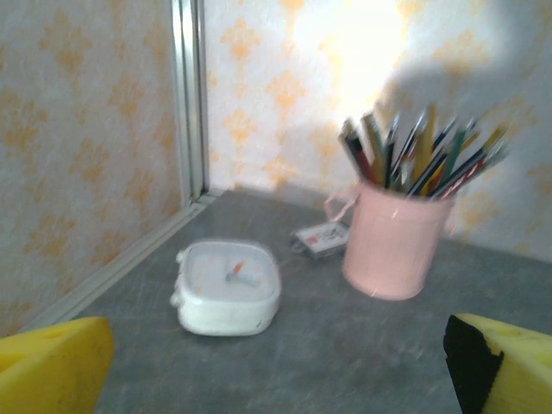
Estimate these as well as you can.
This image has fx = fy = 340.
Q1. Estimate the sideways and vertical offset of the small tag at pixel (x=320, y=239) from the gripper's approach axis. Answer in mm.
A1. Right 55 millimetres, down 147 millimetres

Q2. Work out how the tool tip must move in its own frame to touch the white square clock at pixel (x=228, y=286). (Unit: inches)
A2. Left 1.7 inches, down 4.8 inches, forward 6.7 inches

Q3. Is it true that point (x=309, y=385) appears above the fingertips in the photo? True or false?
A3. False

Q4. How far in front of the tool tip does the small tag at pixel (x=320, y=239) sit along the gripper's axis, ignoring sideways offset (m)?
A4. 0.295 metres

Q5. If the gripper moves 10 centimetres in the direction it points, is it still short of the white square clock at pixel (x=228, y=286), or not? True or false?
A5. True

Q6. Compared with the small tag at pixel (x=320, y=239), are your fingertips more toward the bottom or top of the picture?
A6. Bottom

